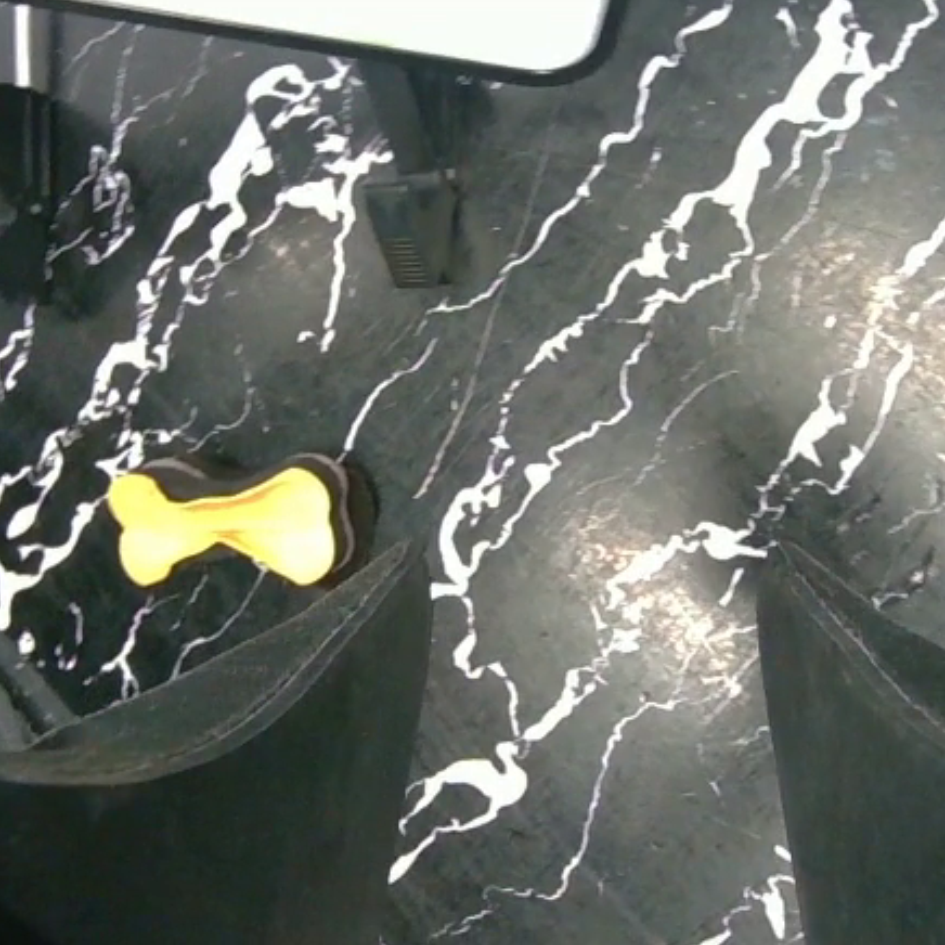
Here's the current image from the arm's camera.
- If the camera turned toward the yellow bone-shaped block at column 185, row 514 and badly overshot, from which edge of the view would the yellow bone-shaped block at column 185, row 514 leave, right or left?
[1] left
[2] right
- 2
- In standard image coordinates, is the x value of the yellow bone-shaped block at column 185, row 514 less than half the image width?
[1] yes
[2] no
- 1
